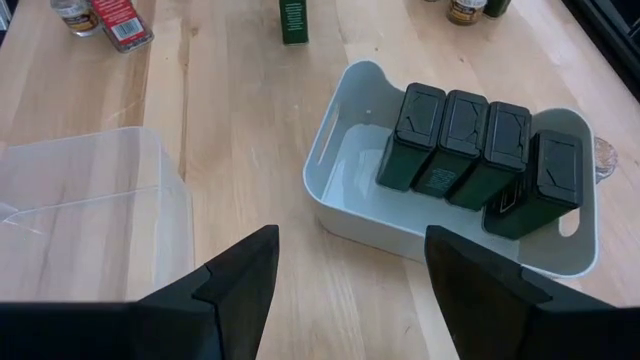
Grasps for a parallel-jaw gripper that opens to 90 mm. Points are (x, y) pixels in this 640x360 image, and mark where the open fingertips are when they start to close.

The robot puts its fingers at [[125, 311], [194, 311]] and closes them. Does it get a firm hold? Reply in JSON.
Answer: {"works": false, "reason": "misses"}

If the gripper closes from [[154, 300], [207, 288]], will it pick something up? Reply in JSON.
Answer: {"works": false, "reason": "slips"}

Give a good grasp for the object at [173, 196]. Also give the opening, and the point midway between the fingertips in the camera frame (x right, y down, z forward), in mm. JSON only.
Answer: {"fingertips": [[146, 195], [189, 198]], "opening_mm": 38, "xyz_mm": [-131, 14, 273]}

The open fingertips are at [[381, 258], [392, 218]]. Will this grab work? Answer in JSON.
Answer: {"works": true}

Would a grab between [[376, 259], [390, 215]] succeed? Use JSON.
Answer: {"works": true}

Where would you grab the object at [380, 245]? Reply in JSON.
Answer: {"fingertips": [[353, 253], [364, 204]]}

